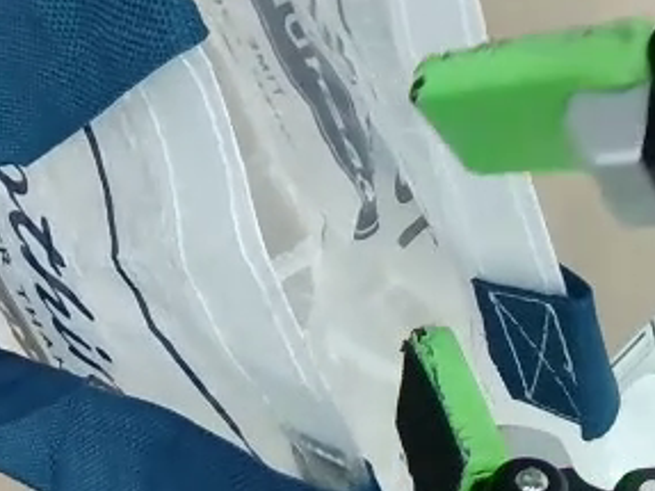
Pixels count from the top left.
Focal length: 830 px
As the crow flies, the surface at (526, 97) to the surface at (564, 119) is 0.2 inches.
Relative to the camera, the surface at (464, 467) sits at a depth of 4.5 inches.
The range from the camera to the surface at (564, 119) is 4.1 inches.
